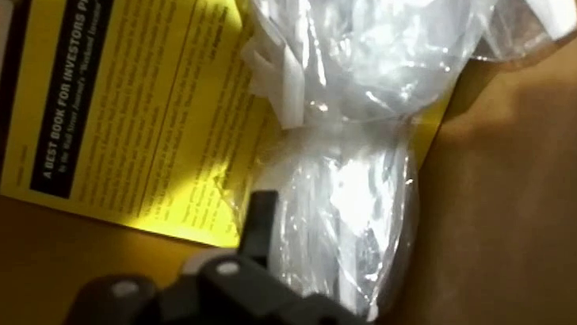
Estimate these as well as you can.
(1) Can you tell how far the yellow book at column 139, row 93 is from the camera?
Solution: 30.1 cm
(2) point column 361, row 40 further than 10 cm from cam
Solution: Yep
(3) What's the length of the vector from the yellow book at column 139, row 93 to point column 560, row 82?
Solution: 19.9 cm
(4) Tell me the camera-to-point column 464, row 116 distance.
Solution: 29.4 cm
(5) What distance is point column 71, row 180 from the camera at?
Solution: 31.5 cm
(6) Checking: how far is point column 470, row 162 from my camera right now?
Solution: 27.7 cm
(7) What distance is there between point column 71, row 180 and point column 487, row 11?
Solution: 22.4 cm
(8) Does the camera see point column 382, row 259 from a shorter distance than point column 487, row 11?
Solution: Nope
